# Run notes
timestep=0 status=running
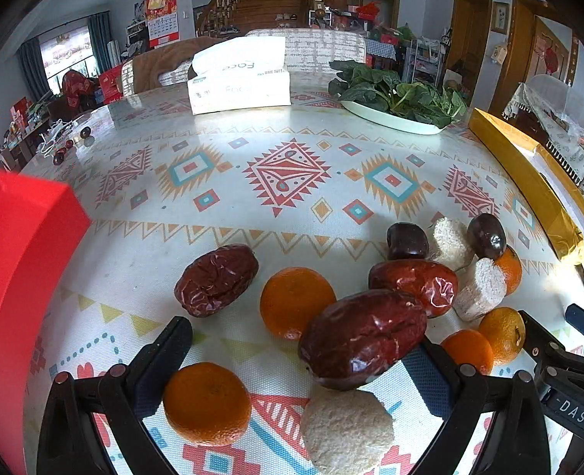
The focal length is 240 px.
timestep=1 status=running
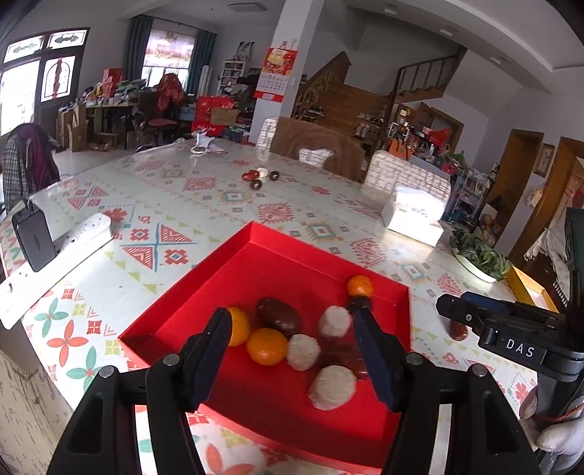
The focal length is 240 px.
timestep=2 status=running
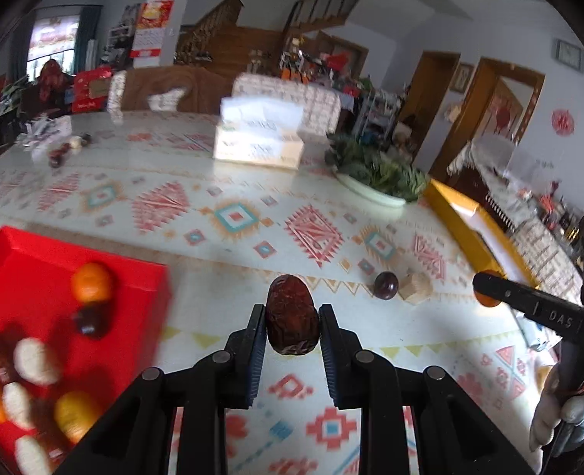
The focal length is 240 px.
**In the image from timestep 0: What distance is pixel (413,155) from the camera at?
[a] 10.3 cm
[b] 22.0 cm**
b

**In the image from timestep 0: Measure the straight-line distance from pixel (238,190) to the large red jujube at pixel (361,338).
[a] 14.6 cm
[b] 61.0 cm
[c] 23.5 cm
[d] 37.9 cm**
a

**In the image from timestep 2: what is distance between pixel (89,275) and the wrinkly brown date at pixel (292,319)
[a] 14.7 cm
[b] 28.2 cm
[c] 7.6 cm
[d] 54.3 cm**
a

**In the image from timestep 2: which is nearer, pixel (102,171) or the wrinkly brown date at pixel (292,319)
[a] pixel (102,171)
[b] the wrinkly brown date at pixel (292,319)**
b

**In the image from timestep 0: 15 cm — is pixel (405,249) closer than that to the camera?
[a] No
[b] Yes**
b

